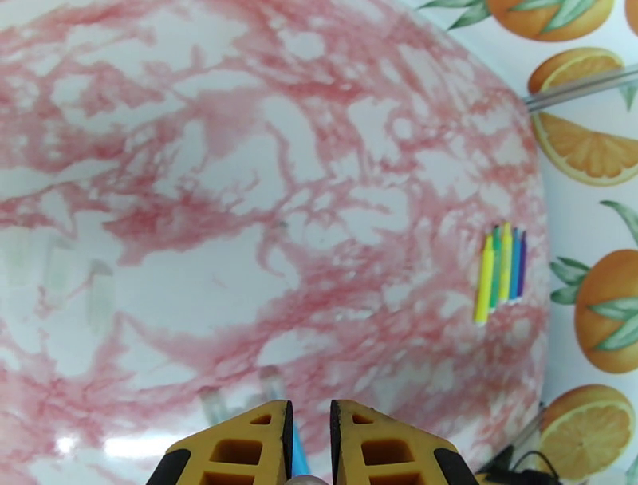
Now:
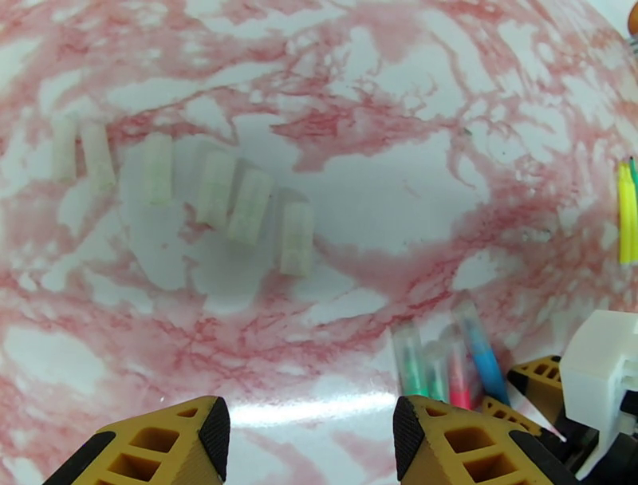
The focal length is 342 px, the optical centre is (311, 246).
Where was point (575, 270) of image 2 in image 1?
[403, 341]
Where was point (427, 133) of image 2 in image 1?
[239, 228]
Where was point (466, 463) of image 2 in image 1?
on the gripper
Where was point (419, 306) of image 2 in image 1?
[226, 379]
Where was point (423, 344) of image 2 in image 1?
[230, 409]
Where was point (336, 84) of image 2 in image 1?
[160, 182]
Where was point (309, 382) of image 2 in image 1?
[138, 433]
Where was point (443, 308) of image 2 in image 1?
[250, 380]
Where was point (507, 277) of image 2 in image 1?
[317, 353]
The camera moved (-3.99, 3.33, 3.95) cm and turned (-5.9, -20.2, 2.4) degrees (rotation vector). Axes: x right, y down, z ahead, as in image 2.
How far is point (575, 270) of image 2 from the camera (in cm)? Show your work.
Match in image 1: (403, 341)
Lens distortion: too large to triangulate
Depth by eye ≈ 22.8 cm
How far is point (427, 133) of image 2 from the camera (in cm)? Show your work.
Match in image 1: (239, 228)
Lens distortion: too large to triangulate
Depth by eye ≈ 19.4 cm
